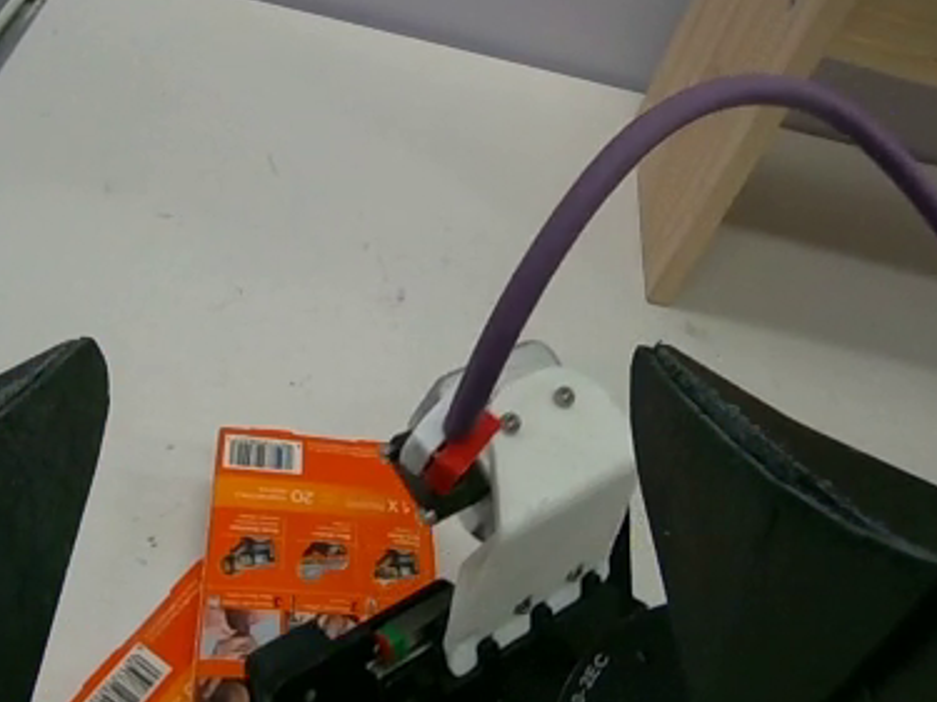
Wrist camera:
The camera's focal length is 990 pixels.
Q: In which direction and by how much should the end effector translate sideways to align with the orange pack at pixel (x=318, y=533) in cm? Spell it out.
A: Left by three centimetres
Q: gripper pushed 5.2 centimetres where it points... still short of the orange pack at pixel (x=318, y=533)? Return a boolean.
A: True
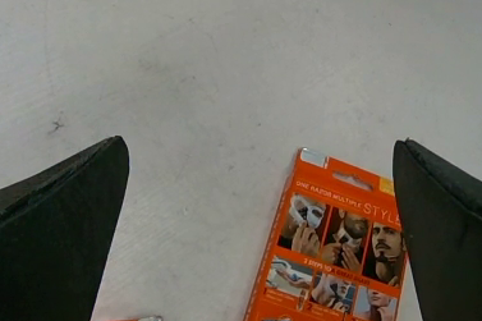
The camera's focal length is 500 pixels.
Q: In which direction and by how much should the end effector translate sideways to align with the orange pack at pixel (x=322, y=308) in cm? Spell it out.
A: Right by three centimetres
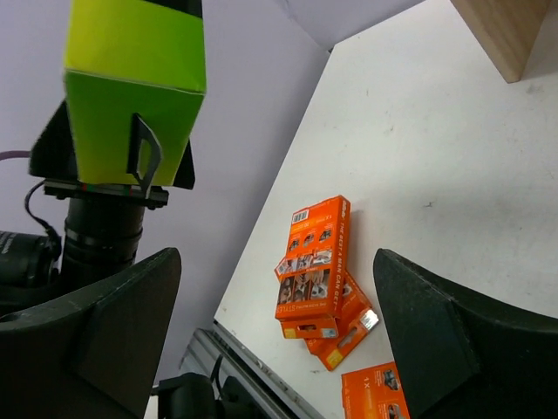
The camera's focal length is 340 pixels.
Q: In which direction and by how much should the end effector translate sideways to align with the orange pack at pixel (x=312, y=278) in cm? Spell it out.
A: Right by five centimetres
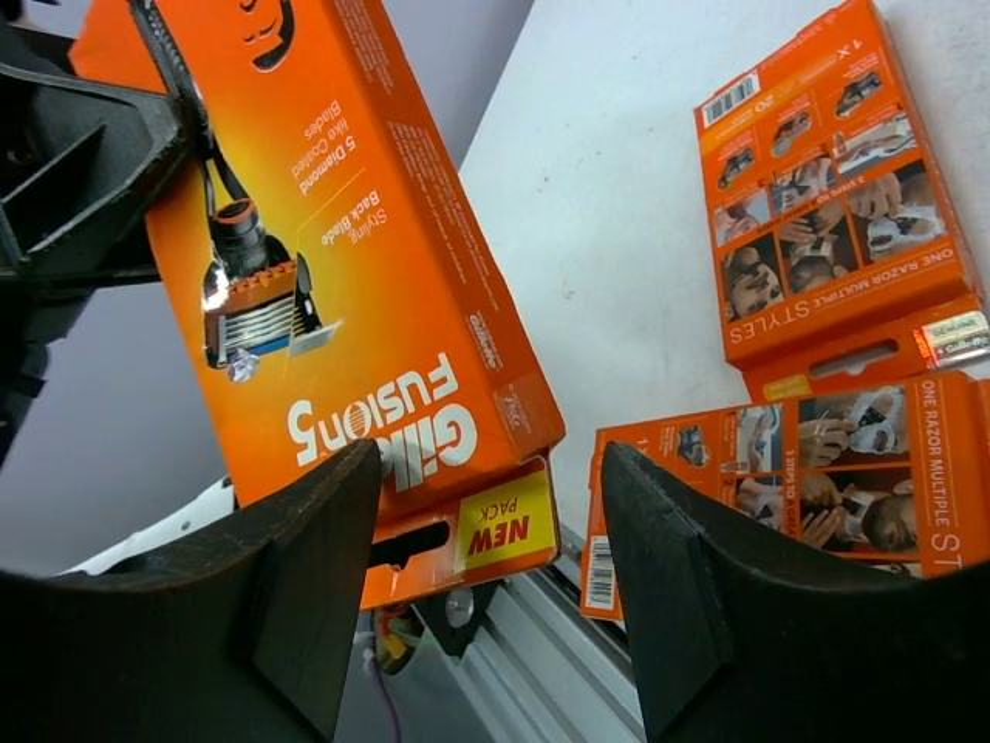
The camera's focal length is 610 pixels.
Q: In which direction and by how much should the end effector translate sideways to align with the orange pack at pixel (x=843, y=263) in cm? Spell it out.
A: Right by fifteen centimetres
